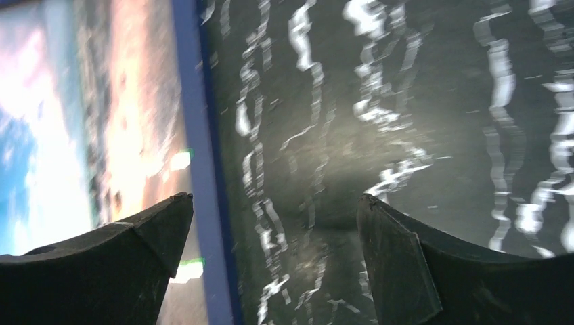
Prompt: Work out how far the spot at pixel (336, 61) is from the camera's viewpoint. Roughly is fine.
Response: About 9 inches

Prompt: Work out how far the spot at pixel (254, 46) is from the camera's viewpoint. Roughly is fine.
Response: About 10 inches

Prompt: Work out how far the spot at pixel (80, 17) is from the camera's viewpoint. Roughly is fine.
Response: About 11 inches

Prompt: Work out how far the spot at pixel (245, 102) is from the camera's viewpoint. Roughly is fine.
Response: About 10 inches

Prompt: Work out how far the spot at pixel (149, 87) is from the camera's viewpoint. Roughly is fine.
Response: About 10 inches

